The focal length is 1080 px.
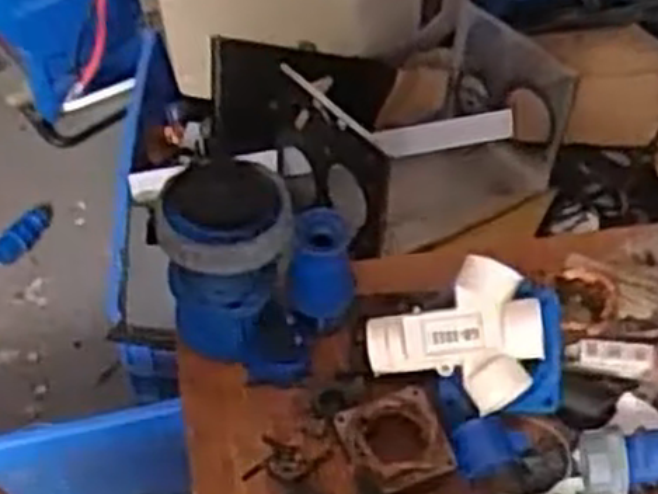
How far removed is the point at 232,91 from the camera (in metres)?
1.557

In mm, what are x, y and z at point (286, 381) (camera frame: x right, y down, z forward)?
(-38, 120, 964)

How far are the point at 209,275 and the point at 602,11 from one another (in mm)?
1027

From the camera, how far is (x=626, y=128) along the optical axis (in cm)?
150.9

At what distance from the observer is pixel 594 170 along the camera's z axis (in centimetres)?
149.4

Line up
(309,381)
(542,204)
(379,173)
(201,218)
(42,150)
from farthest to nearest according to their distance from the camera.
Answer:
1. (42,150)
2. (542,204)
3. (379,173)
4. (309,381)
5. (201,218)

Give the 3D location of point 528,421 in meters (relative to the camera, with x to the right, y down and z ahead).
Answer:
(0.170, 0.150, 0.923)

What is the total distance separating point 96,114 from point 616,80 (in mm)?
914

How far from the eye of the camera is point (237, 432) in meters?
0.949

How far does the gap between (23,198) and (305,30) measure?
0.724 m

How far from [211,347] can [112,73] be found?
101.9 centimetres

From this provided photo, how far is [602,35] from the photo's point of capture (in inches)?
65.44

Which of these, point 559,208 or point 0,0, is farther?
point 0,0

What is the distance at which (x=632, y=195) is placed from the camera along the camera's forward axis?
1.501 meters

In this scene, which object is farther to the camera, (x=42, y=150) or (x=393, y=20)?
(x=42, y=150)

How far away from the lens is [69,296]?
183.9cm

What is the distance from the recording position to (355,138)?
48.20 inches

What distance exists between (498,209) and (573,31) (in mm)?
397

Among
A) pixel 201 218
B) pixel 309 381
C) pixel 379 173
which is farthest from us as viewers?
pixel 379 173

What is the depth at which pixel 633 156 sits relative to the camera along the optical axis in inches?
58.99

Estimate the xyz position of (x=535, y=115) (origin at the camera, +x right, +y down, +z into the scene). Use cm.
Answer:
(27.3, -17.3, 146.2)

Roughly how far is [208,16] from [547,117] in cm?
48.8

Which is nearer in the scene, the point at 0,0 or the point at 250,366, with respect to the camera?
the point at 250,366
